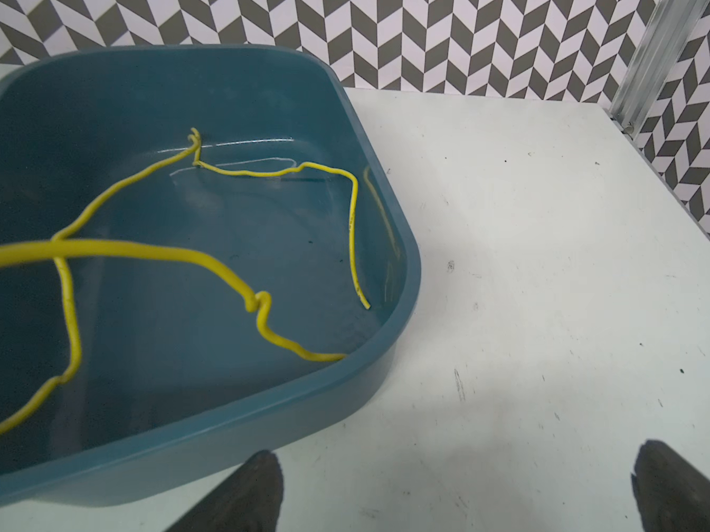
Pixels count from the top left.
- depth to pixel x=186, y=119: 31.4 centimeters.
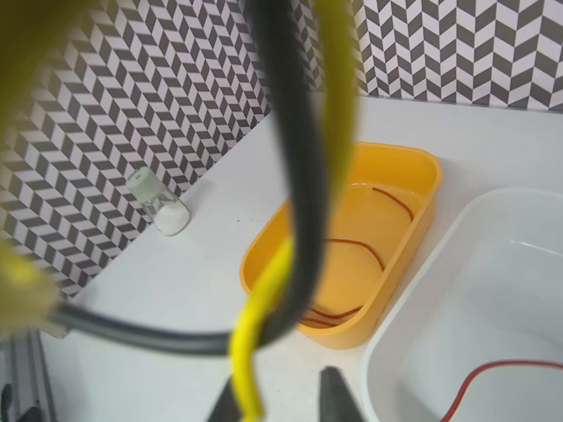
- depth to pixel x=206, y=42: 68.0 centimeters.
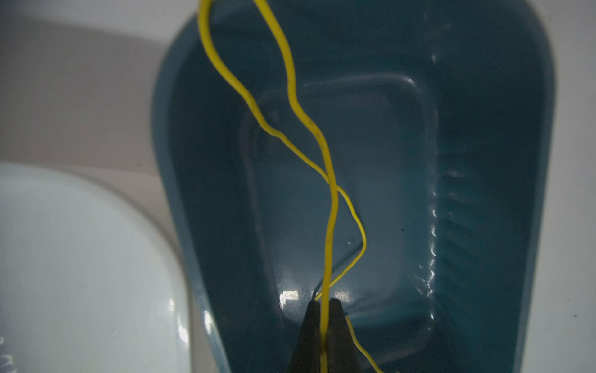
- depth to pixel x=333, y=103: 13.9 centimeters.
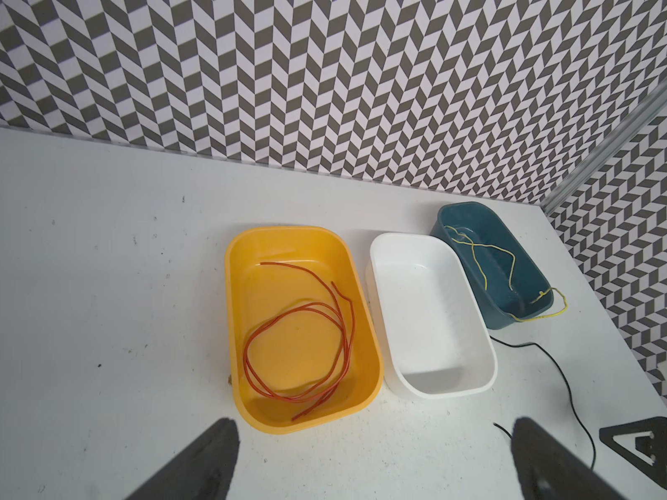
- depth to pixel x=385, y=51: 48.4 centimeters.
